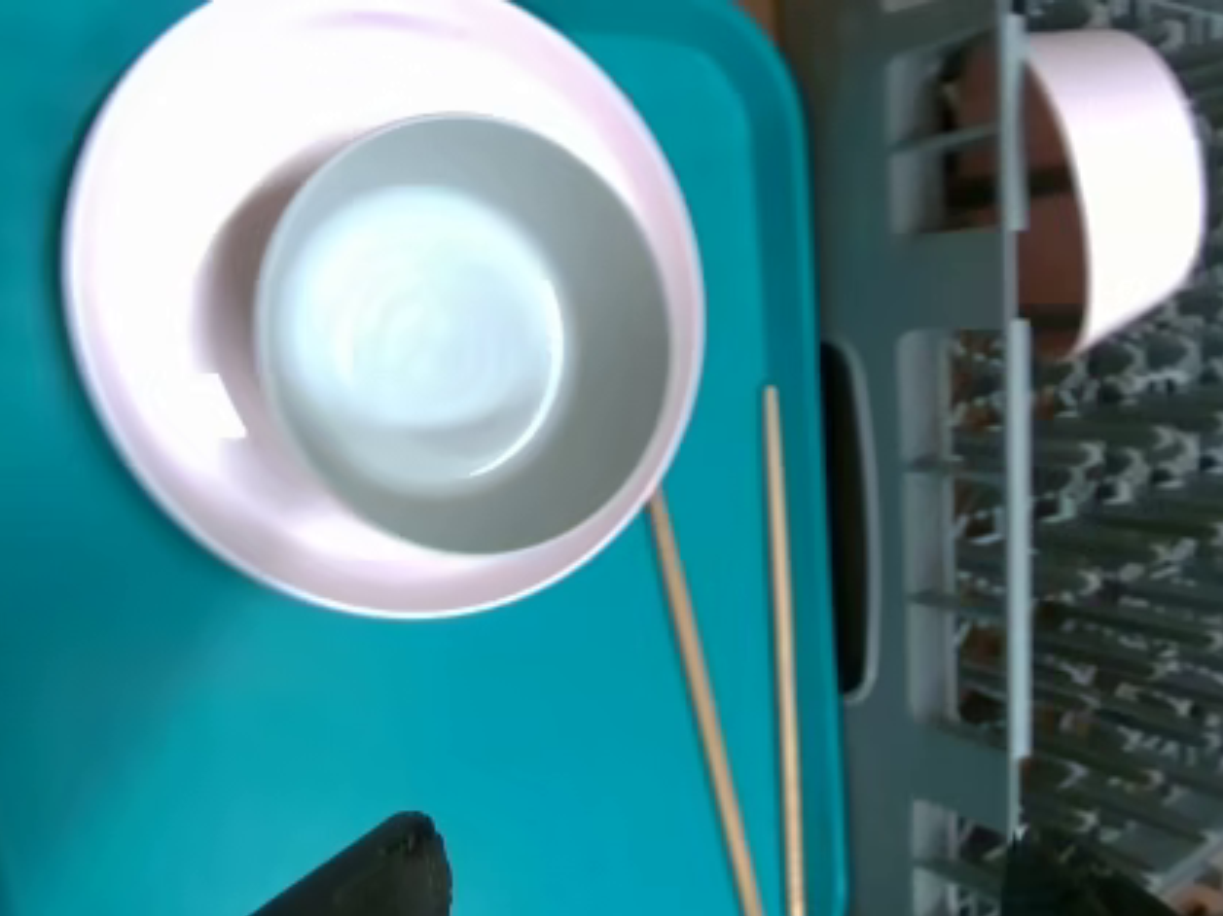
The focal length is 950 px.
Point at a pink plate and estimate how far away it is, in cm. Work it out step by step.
Position in the image: (269, 77)
Edge pixels: (68, 309), (701, 309)
Size in the image = 701 − 68 = 633 px
True size ≈ 18.8 cm
Distance from the camera = focal length × true size / size in the image = 950 × 18.8 / 633 = 28.2 cm
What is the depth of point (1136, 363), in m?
0.49
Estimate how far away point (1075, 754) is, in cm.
47.2
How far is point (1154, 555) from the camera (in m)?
0.51
